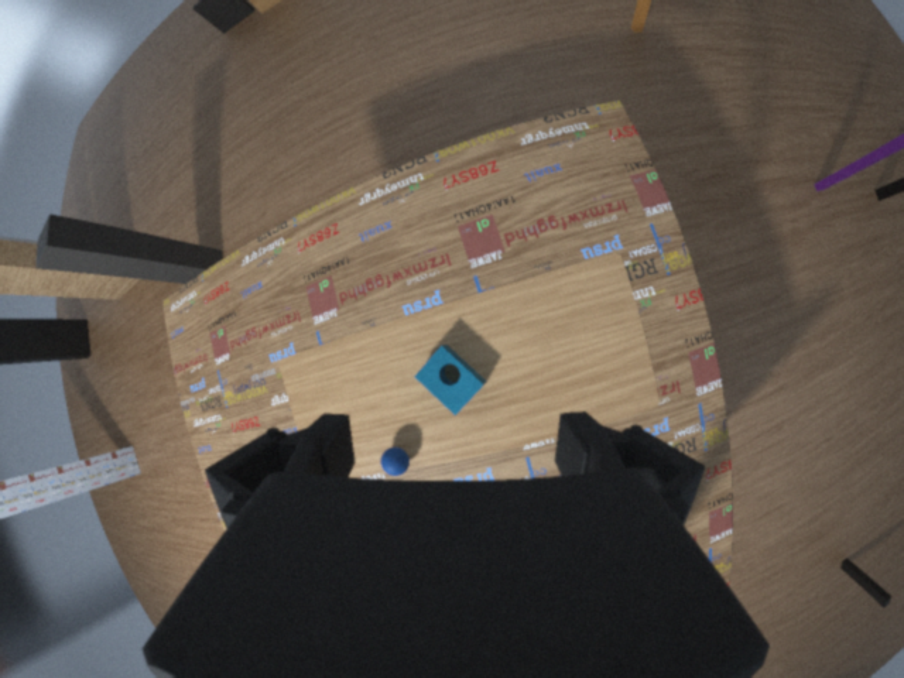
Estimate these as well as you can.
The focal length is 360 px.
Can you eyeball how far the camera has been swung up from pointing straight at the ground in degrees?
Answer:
13
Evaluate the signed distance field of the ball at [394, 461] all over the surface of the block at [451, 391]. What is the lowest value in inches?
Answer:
3.6
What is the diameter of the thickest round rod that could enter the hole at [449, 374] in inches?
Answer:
1.0
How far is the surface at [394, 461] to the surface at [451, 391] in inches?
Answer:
4.7
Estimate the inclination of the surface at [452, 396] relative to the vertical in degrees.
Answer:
90
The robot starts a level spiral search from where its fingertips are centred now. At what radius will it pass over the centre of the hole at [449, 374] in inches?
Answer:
2.7
